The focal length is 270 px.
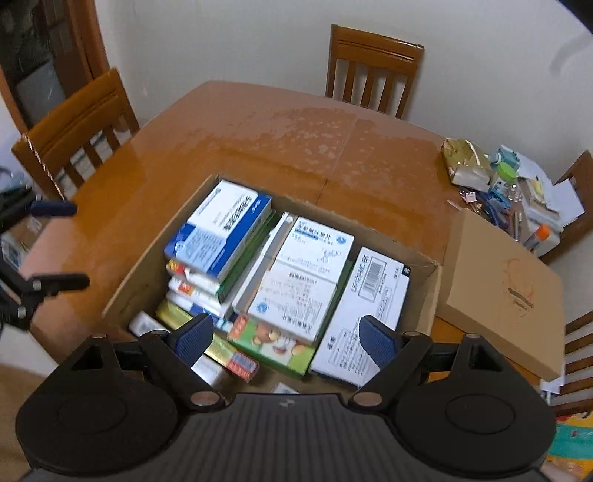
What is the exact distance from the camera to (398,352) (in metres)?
0.076

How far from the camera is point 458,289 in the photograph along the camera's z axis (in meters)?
0.325

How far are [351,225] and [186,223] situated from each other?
0.176 meters

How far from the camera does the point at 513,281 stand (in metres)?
0.335

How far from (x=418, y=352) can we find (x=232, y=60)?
145.4cm

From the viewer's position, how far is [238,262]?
0.910 feet

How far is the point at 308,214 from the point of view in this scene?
296 millimetres

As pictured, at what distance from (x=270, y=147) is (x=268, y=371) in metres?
0.393

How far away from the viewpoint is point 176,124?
54.1 cm

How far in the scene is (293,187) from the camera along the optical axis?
44.0cm

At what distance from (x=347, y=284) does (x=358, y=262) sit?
0.096 ft

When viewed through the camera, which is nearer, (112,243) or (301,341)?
(301,341)

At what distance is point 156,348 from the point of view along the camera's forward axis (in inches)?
2.90

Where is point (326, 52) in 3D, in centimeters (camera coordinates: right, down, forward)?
(15.7, -84.9, 92.7)

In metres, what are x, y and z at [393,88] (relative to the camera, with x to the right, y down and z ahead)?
(0.420, -0.670, 0.911)

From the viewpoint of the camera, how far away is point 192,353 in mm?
97

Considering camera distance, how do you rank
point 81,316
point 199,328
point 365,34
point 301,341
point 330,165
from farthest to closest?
1. point 365,34
2. point 330,165
3. point 81,316
4. point 301,341
5. point 199,328

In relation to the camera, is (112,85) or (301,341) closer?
(301,341)

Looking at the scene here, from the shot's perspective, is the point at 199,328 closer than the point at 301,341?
Yes

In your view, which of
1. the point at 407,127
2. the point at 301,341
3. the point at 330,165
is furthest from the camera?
the point at 407,127

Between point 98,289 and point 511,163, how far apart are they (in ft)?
2.769

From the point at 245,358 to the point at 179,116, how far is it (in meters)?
0.561

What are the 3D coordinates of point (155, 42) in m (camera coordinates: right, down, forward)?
(-0.768, -1.221, 1.101)
